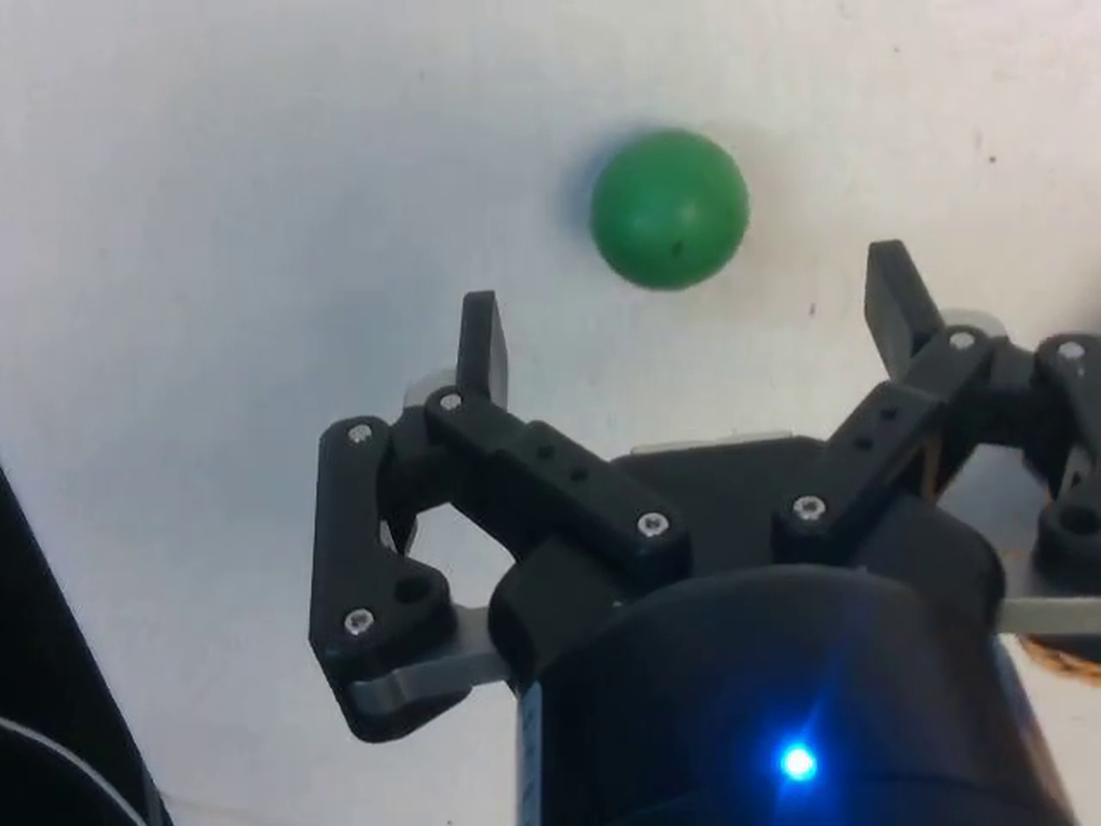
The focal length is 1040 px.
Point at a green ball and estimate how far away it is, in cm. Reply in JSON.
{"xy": [670, 207], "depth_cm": 27.7}
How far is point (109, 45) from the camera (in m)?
0.294
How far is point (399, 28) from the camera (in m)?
0.287
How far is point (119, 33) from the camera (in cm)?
29.2
